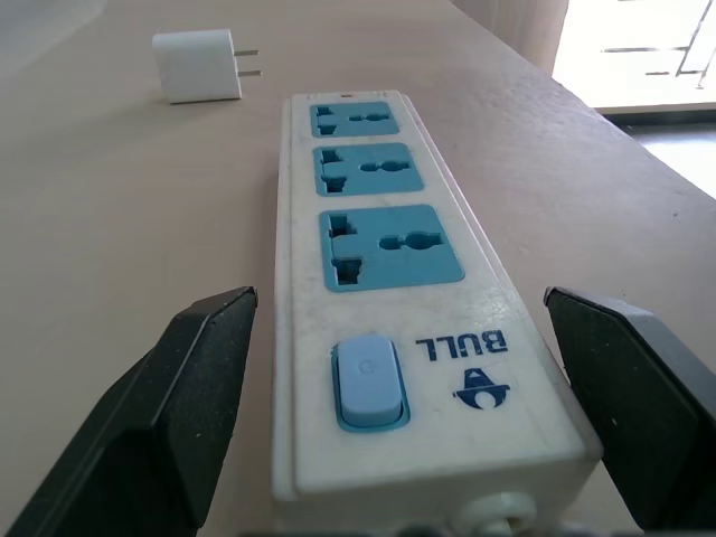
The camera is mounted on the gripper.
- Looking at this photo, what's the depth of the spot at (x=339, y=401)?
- about 0.079 m
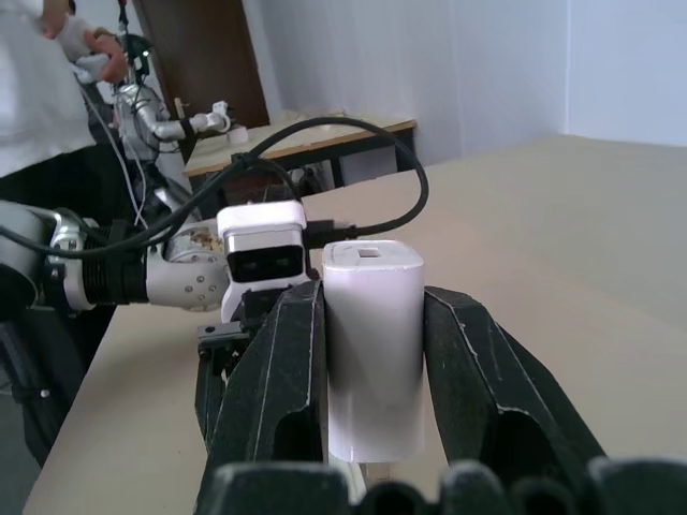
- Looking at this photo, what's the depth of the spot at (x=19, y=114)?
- about 0.832 m
